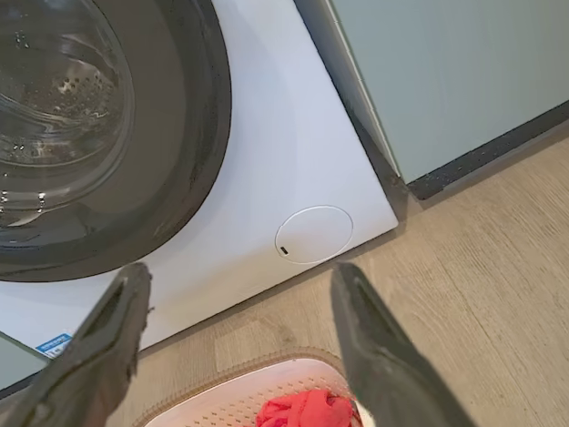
3D distance between the surface at 375,345 and the surface at 246,111 ... 44 centimetres
foreground pick, the surface at 34,340 vs the surface at 246,111 ... the surface at 246,111
depth to the surface at 317,295 ... 69 centimetres
camera range to the surface at 66,25 ... 41 centimetres
the surface at 402,6 or the surface at 375,345 farther away ... the surface at 402,6
real distance the surface at 66,25 to the surface at 317,295 ... 49 centimetres
measured depth of the surface at 6,198 ... 52 centimetres
